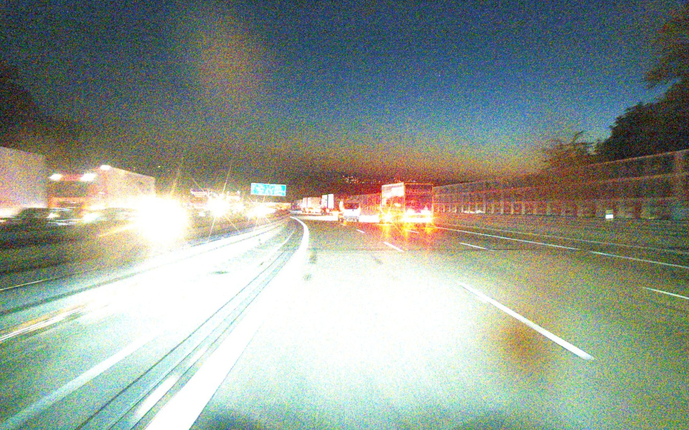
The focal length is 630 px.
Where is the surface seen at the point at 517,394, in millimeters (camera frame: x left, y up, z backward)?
(-1519, -1499, -5476)

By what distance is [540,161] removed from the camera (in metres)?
51.8

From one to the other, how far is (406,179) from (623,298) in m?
41.9

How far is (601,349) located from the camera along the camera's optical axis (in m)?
7.12

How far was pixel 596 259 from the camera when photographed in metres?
21.5

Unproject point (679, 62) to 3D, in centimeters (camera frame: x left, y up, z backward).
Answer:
(-2113, 918, -3904)

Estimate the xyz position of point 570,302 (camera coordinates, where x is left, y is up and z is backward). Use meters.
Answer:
(-3.99, -1.47, -11.00)

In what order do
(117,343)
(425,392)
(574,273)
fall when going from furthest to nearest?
(574,273), (117,343), (425,392)

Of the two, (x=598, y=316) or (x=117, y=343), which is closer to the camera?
(x=117, y=343)

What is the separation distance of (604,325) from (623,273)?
846 cm

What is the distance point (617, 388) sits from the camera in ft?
18.1

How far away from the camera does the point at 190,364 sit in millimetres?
6569

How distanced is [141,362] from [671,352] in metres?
5.81

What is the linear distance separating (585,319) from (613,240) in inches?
1024

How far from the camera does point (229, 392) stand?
5849 mm

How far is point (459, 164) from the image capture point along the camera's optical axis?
52905mm

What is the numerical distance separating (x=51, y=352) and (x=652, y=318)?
8.04m

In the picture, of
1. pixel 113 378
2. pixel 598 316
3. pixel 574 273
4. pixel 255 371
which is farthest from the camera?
pixel 574 273

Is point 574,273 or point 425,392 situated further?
point 574,273

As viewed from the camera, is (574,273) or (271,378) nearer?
(271,378)

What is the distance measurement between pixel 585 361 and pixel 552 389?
4.17 ft

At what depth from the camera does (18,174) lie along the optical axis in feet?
94.1

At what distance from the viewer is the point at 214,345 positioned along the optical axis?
7.51 meters
